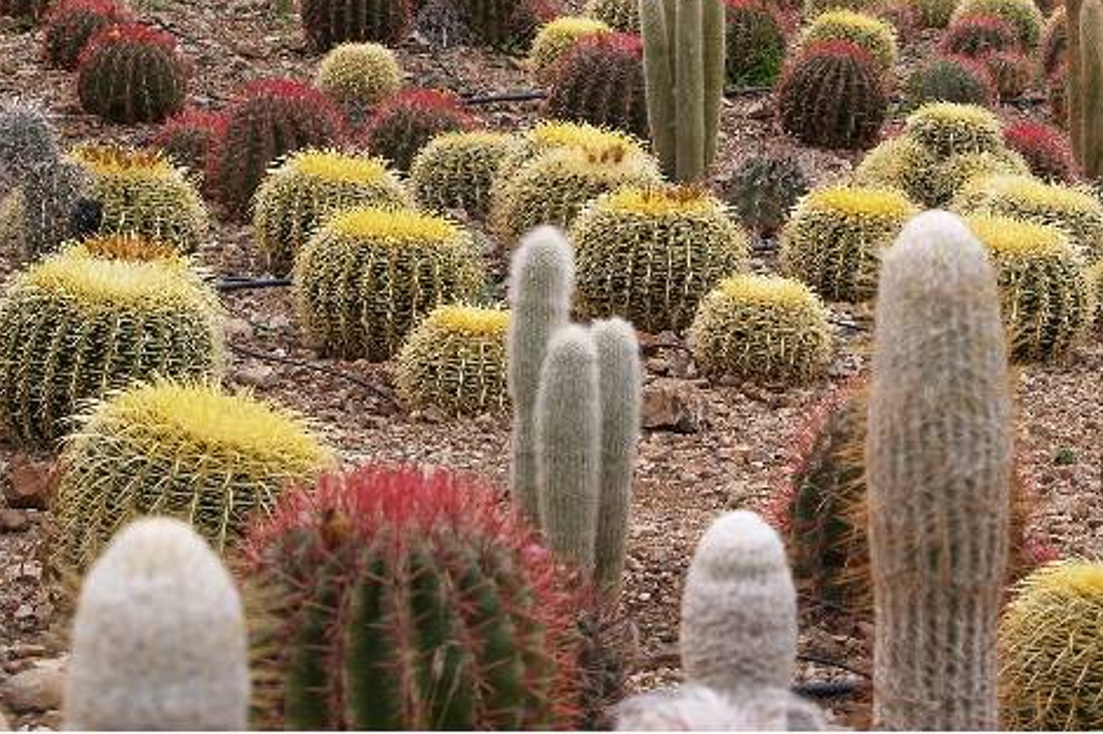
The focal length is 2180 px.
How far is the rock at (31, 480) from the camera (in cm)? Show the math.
Opposite edges: (0, 484), (53, 484)
Actual span ≈ 14.9 cm
Apparent span = 53 - 0 = 53 px
Distance from the camera = focal length * actual span / apparent span = 2180 * 14.9 / 53 = 612.9 cm
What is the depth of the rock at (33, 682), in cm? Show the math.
Opposite edges: (1, 687), (62, 687)
Actual span ≈ 13.6 cm
Apparent span = 62 - 1 = 61 px
Distance from the camera = focal length * actual span / apparent span = 2180 * 13.6 / 61 = 486.0 cm
